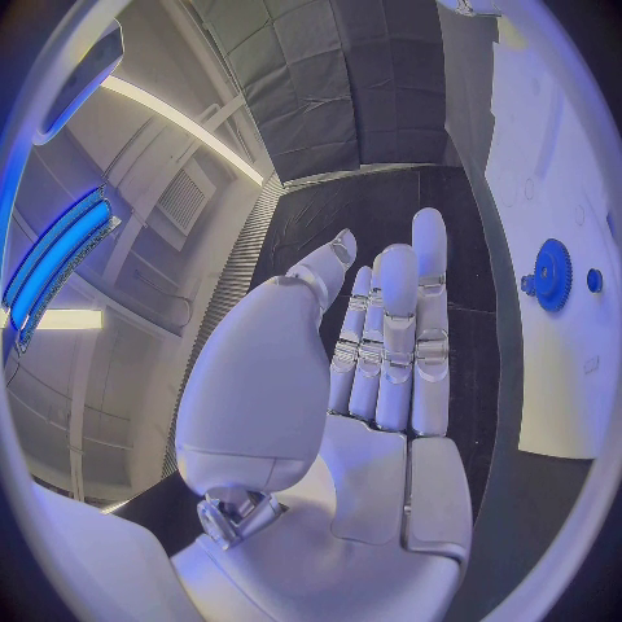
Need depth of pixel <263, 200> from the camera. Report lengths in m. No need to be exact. Approximately 1.4 meters.
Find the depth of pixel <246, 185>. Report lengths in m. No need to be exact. 1.7 meters or so.
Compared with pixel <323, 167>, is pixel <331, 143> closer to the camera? Yes.
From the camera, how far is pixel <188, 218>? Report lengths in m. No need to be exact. Pixel <188, 218> sits about 1.4 meters away.
